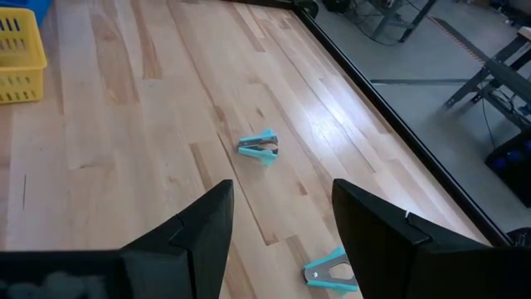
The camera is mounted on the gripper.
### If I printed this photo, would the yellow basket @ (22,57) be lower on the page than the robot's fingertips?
No.

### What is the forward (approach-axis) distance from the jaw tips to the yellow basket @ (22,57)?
268 mm.

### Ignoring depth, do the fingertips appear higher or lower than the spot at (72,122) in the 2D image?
Lower.

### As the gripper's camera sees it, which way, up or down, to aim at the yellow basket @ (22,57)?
Up.

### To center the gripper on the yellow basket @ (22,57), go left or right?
Left.

